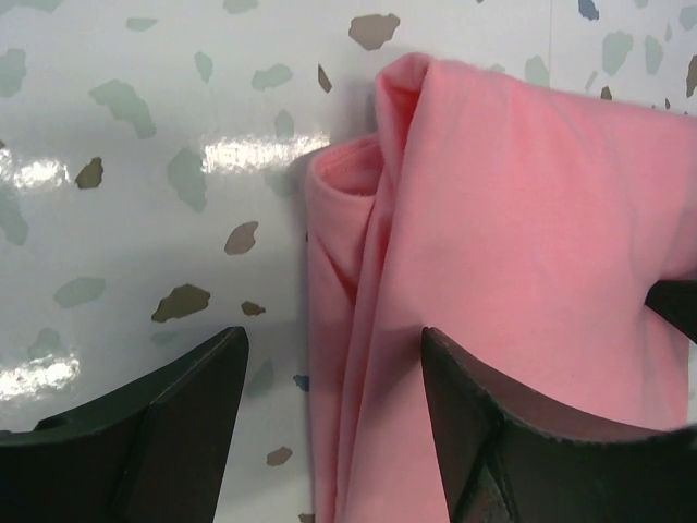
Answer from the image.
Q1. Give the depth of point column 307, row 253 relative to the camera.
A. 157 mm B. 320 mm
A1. A

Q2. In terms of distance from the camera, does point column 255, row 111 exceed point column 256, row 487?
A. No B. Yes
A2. A

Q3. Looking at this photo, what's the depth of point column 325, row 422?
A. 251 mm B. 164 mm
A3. B

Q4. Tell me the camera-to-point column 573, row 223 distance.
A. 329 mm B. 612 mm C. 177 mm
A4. C

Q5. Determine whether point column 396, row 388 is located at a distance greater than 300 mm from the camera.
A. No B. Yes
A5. A

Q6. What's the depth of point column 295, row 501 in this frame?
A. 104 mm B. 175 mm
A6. B

